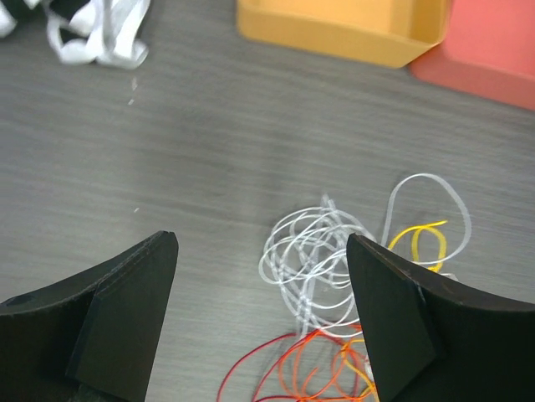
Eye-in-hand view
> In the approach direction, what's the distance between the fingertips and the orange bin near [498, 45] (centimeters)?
Approximately 27.4 cm.
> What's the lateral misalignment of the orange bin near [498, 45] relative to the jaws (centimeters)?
25.6 cm to the right.
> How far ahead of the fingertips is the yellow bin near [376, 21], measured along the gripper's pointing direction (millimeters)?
Approximately 274 mm.
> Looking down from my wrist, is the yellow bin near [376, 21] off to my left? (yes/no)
No.
